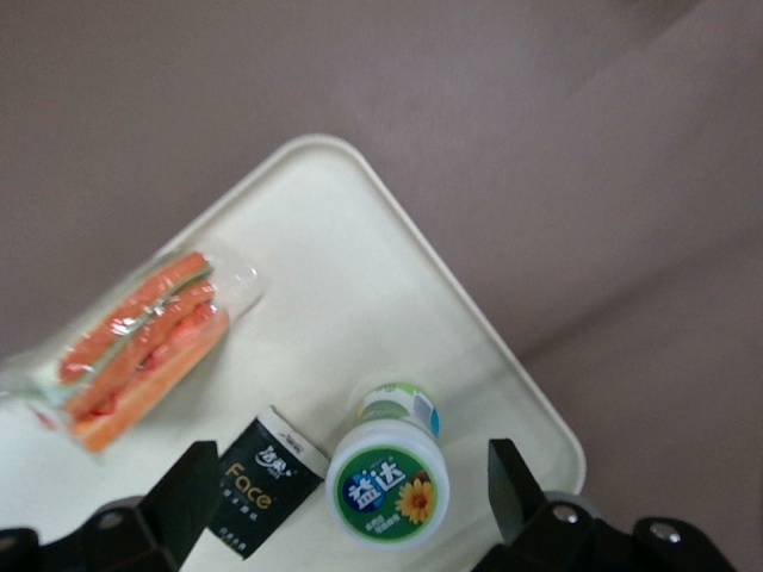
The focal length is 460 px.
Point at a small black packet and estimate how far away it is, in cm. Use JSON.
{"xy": [265, 483], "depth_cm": 26.1}
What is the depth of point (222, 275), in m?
0.279
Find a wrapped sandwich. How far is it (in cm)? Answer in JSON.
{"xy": [135, 346], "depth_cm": 21.8}
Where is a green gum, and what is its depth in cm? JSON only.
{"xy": [388, 484], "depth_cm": 18.9}
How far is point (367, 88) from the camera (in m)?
0.266
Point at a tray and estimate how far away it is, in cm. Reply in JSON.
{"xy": [359, 263], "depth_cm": 27.3}
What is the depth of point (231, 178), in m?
0.277
